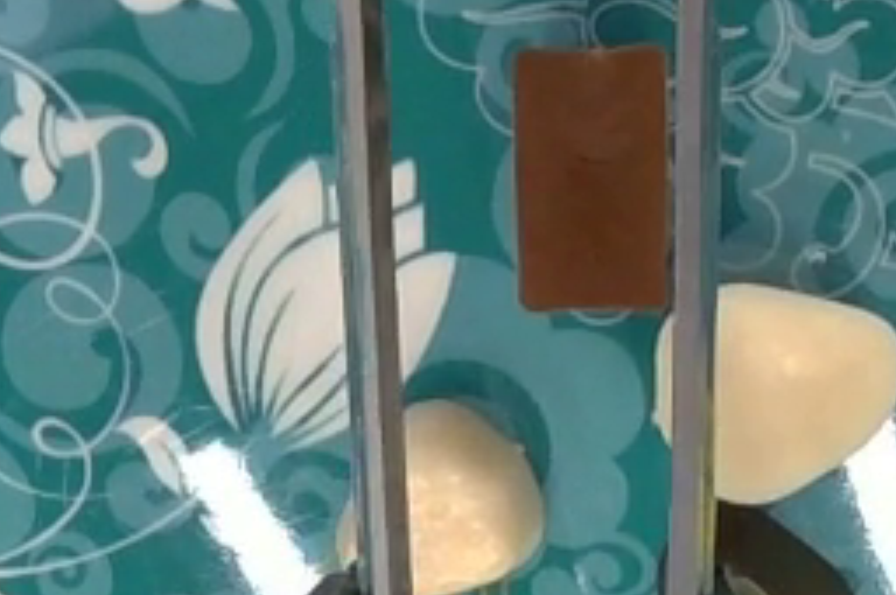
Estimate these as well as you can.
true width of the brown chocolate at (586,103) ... 0.020 m
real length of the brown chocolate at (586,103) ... 0.035 m
